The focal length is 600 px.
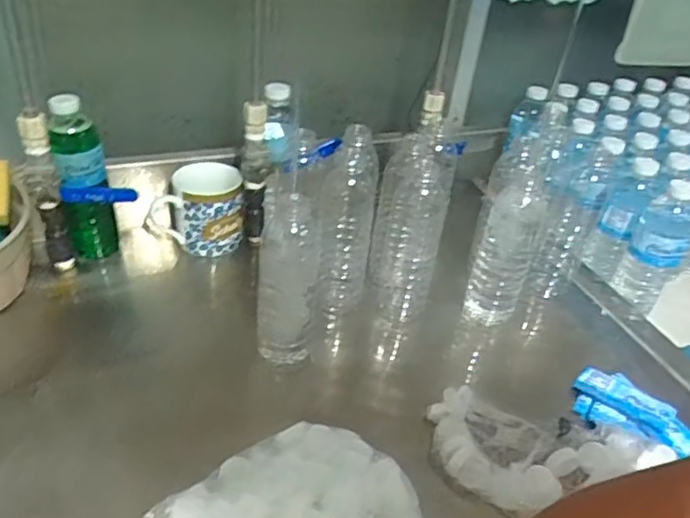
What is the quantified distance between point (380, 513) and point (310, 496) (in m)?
0.06

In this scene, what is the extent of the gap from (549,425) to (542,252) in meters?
0.26

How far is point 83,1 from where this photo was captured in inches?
41.72

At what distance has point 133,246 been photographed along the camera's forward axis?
0.85 metres

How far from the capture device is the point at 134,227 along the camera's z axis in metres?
0.84

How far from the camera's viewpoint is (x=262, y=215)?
83.5 centimetres

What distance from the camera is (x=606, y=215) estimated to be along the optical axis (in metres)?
0.81

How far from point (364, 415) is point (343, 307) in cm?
16.3

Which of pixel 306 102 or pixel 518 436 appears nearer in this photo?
pixel 518 436

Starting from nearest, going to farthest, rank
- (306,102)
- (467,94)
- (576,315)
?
(576,315)
(306,102)
(467,94)

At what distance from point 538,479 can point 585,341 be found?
0.25 meters

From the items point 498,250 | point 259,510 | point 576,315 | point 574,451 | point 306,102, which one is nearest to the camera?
point 259,510

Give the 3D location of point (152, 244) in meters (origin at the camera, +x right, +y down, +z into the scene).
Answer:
(-0.275, -0.021, 0.854)

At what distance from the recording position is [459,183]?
109.4 centimetres

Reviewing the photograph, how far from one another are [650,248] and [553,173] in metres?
0.16

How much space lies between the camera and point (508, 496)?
553mm

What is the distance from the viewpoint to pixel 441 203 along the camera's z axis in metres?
0.75

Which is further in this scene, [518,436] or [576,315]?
[576,315]

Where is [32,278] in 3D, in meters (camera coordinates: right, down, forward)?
(-0.393, 0.024, 0.752)

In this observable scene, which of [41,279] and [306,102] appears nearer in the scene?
[41,279]

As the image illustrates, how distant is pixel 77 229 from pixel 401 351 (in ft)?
1.43

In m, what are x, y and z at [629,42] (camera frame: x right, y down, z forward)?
(0.480, -0.367, 1.017)

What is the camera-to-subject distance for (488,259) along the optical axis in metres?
0.70
